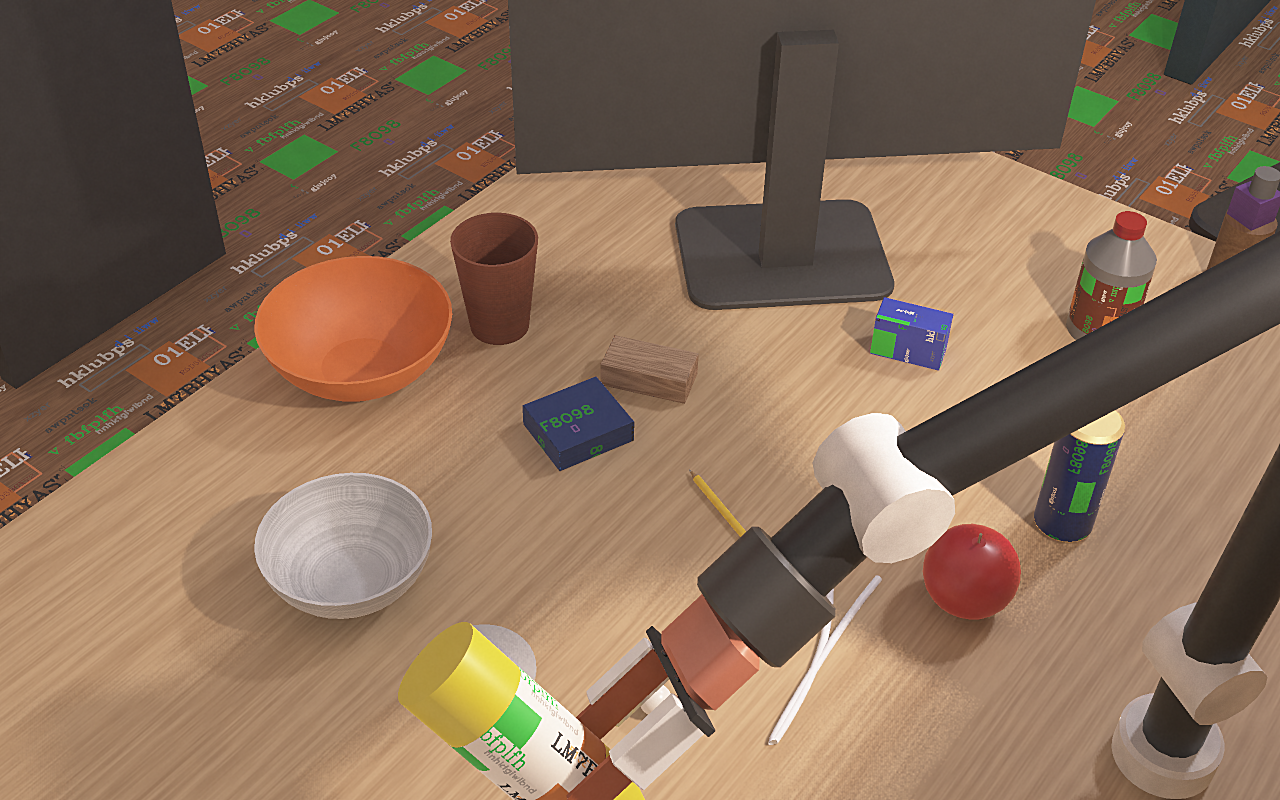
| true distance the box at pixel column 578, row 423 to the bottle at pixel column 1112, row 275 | 0.54 meters |
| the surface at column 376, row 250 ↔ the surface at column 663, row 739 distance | 2.08 meters |
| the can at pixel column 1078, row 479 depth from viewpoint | 1.34 meters |
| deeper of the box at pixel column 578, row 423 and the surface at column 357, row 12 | The surface at column 357, row 12 |
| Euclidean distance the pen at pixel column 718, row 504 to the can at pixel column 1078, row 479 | 0.32 meters |
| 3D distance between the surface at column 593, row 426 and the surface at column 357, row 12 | 2.27 meters |
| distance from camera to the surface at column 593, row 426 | 1.46 meters |
